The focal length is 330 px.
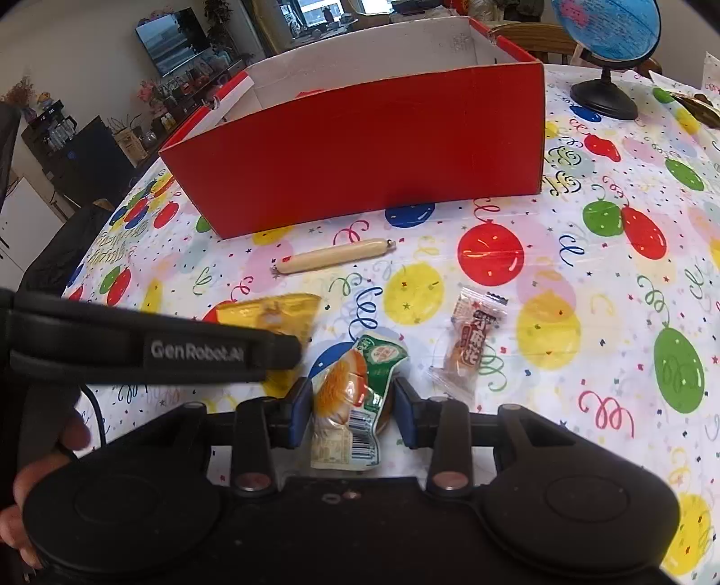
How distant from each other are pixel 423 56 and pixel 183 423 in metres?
0.405

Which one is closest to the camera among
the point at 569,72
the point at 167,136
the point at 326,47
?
the point at 326,47

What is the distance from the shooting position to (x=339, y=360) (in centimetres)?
13.6

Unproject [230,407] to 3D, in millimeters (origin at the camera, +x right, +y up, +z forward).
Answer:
(-76, -63, 192)

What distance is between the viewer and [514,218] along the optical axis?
8.32 inches

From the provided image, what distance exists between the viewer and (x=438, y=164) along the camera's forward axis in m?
0.209

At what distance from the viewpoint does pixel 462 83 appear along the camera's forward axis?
15.3cm

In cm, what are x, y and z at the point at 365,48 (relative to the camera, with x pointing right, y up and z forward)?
(1.3, 29.3, 29.8)

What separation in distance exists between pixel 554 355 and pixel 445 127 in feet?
0.487

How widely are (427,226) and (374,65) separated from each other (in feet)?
0.787

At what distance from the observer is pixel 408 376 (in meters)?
0.172

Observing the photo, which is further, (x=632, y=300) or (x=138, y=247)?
(x=138, y=247)

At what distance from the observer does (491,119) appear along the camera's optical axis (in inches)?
6.76

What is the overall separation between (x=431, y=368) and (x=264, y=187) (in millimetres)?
178

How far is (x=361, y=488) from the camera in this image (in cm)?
5.6

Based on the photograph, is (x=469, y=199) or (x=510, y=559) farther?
(x=469, y=199)

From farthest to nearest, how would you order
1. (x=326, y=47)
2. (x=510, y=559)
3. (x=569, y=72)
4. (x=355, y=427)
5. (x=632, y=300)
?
(x=569, y=72) > (x=326, y=47) > (x=632, y=300) > (x=355, y=427) > (x=510, y=559)

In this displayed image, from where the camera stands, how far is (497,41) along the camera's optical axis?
7.41 inches

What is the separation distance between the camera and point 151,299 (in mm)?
280

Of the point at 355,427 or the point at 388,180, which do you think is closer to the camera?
the point at 355,427

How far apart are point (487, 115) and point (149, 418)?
12.10 inches

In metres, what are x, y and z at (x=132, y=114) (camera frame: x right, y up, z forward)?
(-1.978, 1.712, 2.145)

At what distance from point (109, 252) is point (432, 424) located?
1.594 ft
